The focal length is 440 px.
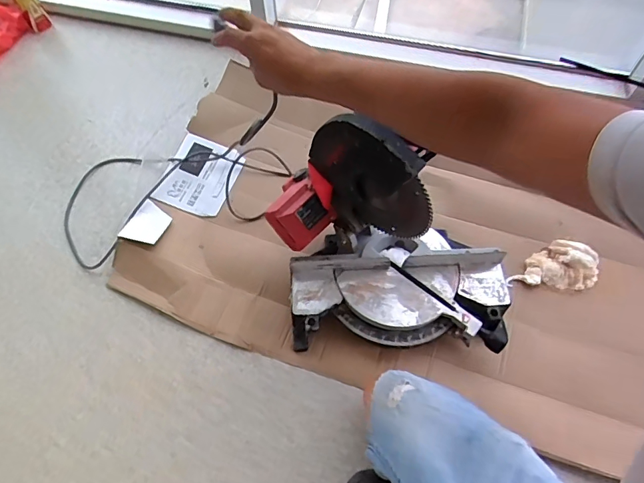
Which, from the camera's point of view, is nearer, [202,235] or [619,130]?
[619,130]

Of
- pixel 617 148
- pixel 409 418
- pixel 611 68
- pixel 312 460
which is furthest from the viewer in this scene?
pixel 611 68

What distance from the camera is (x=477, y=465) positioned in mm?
575

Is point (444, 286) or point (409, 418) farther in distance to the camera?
point (444, 286)

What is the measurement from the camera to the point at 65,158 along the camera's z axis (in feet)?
3.790

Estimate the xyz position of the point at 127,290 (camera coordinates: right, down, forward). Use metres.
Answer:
(-0.430, 0.108, 0.977)

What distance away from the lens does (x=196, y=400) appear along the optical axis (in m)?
0.871

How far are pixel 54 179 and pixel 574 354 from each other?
1272 millimetres

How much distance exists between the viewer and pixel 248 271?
100.1 cm

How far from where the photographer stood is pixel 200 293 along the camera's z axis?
3.190 feet

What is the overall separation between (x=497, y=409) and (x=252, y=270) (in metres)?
0.574

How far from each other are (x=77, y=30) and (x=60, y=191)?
605mm

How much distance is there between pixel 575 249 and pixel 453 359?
1.132ft

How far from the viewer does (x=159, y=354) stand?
919mm

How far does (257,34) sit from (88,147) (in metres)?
0.824

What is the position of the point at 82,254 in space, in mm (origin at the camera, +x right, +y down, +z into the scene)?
(-554, 30, 1024)

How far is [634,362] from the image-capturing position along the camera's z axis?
2.778ft

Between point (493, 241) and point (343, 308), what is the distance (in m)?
0.407

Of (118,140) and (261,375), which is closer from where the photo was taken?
(261,375)

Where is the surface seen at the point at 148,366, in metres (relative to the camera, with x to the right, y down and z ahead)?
(-0.355, 0.256, 0.905)

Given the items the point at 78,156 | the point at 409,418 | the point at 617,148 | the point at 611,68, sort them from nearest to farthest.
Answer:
the point at 617,148 < the point at 409,418 < the point at 611,68 < the point at 78,156

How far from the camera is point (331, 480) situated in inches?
31.31

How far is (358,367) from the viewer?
882mm
